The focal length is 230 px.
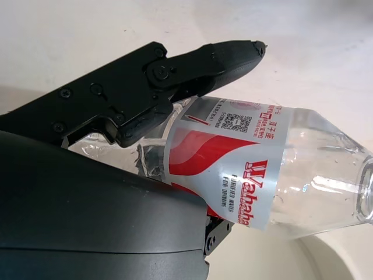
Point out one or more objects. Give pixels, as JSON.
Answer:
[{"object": "label", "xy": [238, 169]}]

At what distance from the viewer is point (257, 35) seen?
22.5 cm
